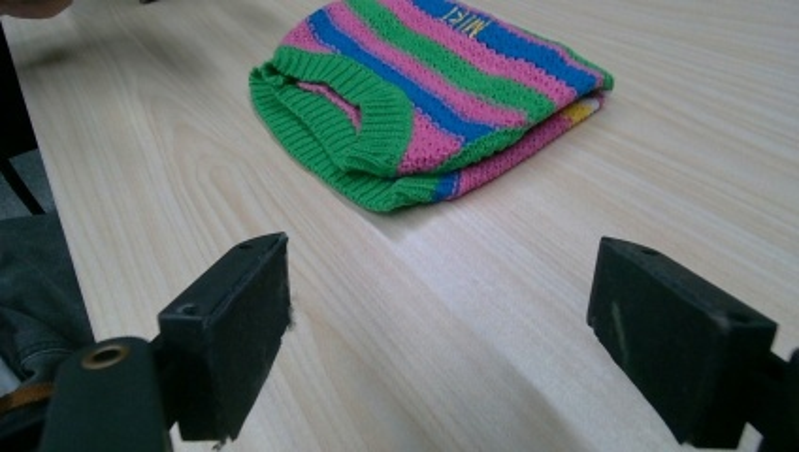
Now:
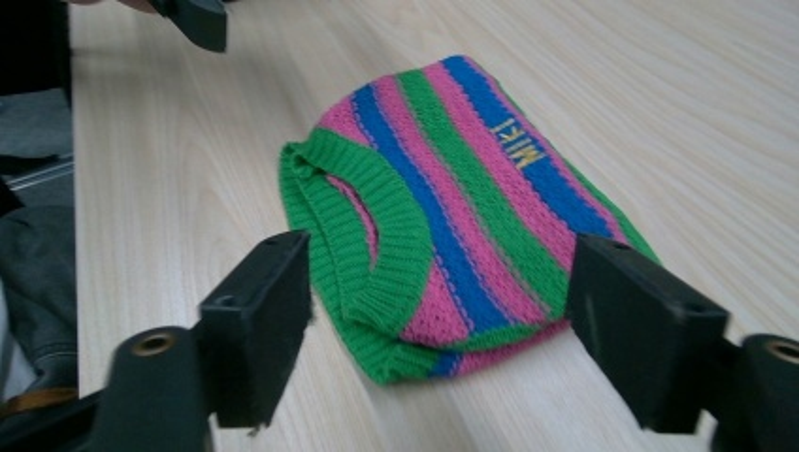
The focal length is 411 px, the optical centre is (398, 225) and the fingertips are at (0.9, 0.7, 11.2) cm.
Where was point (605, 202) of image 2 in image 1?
[552, 41]
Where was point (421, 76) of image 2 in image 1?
out of view
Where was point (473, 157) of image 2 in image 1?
[429, 41]
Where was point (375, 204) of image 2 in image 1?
[349, 91]
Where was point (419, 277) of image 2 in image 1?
[404, 124]
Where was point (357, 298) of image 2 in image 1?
[350, 148]
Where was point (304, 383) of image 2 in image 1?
[314, 237]
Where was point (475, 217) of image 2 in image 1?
[443, 79]
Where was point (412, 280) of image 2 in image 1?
[399, 127]
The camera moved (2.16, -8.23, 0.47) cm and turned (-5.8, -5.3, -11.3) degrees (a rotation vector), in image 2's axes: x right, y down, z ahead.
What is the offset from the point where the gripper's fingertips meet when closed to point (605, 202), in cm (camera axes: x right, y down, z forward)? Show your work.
Match in image 1: (552, 41)
Lens distortion: small
Corrected for the turn = (552, 41) rotated by (5.8, 5.3, 11.3) degrees = (647, 21)
Disparity in y = 21 − 202 = -181 px
Pixels from centre = 21 − 225 = -204 px
Depth = (focal length × move down − pixels from centre × move ahead) ÷ disparity = (411 × (-8.23) − (-204) × 0.47) ÷ (-181) = (-3382.53 − (-95.88)) ÷ (-181) = -3286.65 ÷ (-181) = 18.2 cm
Right of the camera = (x − centre x) × depth ÷ focal length = (605 − 398) × 18.2 ÷ 411 = 9.2 cm
Down from the camera = (y − centre y) × depth ÷ focal length = (202 − 225) × 18.2 ÷ 411 = -1.0 cm
From the fingertips = (right, down, depth) − fingertips = (9.2, -1.0, 18.2) − (0.9, 0.7, 11.2) = (8.3, -1.7, 7.0) cm
Between the fingers? no
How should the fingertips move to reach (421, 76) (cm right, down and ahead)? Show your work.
Match in image 1: out of view, so can't triangulate
Depth by eye ≈ 24.1 cm
Right of the camera = (x − centre x) × depth ÷ focal length = (421 − 398) × 24.1 ÷ 411 = 1.3 cm
Down from the camera = (y − centre y) × depth ÷ focal length = (76 − 225) × 24.1 ÷ 411 = -8.7 cm
From the fingertips = (right, down, depth) − fingertips = (1.3, -8.7, 24.1) − (0.9, 0.7, 11.2) = (0.4, -9.4, 12.9) cm
Between the fingers? no
